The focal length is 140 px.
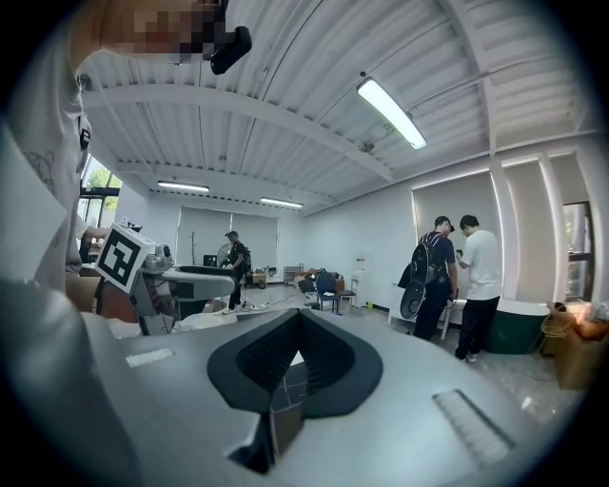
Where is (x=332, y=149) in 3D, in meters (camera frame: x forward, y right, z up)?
(2.052, 0.478, 1.451)

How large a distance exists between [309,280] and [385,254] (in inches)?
87.66

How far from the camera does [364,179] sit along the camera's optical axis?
113.98 inches

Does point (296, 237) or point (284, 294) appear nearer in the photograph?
point (284, 294)

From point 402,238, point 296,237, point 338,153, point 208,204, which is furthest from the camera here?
point 296,237

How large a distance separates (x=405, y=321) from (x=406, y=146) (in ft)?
9.571

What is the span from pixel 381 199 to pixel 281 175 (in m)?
2.282

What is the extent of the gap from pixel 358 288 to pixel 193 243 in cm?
460.6

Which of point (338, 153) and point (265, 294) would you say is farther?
point (265, 294)

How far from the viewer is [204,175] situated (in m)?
2.518

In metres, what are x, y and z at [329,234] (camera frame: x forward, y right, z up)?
(4.382, 0.835, 0.189)

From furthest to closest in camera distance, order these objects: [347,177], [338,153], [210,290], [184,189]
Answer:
[184,189] > [347,177] > [338,153] > [210,290]

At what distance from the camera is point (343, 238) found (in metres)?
3.860

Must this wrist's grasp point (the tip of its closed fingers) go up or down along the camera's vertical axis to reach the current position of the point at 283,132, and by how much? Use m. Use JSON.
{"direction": "up", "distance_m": 1.552}

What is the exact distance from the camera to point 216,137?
168.6cm

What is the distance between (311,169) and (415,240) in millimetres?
2419

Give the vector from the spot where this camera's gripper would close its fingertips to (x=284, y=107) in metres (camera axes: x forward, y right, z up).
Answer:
(1.179, -0.204, 1.579)

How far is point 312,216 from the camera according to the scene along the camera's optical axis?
5.245 meters

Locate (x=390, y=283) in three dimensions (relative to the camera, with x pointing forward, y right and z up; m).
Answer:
(2.641, 1.818, -0.898)

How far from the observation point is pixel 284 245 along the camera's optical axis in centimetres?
514.4

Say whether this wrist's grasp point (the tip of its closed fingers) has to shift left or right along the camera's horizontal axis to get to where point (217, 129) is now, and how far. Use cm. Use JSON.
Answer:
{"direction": "left", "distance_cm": 118.0}

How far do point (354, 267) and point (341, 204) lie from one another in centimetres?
183.9

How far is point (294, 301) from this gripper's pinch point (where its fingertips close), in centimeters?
353.5

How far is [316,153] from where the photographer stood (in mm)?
2180

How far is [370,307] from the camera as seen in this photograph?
291.8 centimetres

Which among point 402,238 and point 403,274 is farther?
point 402,238

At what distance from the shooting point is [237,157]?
222.9 centimetres
